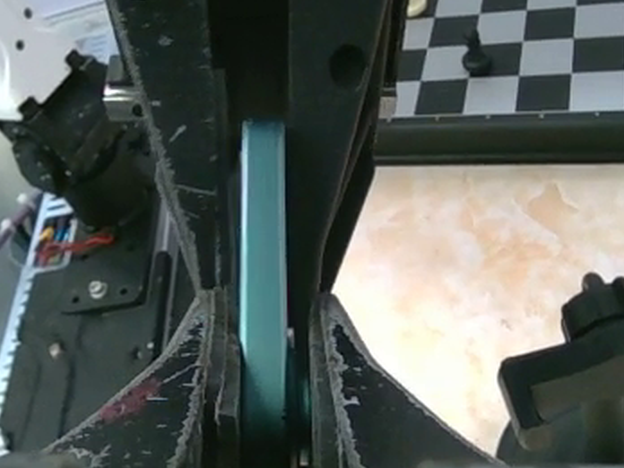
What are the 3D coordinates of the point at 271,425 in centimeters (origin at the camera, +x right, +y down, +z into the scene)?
(-0.6, 2.8, 11.4)

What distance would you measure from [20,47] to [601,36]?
39.9 centimetres

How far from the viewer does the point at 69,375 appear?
55.1cm

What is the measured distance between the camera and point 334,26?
142 millimetres

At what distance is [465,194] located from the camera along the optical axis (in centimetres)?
55.0

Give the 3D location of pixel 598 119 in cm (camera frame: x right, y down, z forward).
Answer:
(18.7, -7.5, 50.6)

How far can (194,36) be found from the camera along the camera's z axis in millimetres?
141

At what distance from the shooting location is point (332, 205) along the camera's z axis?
15.6 cm

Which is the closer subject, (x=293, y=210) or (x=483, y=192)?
(x=293, y=210)

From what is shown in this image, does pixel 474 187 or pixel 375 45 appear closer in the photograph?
pixel 375 45

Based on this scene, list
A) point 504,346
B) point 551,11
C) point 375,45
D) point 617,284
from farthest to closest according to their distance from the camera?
1. point 551,11
2. point 504,346
3. point 617,284
4. point 375,45

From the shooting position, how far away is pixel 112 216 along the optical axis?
1.985 ft

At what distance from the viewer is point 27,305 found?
0.603m

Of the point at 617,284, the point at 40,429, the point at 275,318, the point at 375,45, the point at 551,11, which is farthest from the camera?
the point at 551,11

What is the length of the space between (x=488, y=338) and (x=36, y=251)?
1.224 feet

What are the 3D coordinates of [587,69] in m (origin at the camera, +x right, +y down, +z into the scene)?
(0.190, -0.114, 0.534)

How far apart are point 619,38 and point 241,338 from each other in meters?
0.504

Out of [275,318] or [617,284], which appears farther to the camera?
[617,284]

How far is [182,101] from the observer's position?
5.86 inches

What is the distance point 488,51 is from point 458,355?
233mm

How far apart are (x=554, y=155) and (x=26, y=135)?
36.4 centimetres

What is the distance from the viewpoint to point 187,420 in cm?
8.6

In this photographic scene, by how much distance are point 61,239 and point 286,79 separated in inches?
20.61
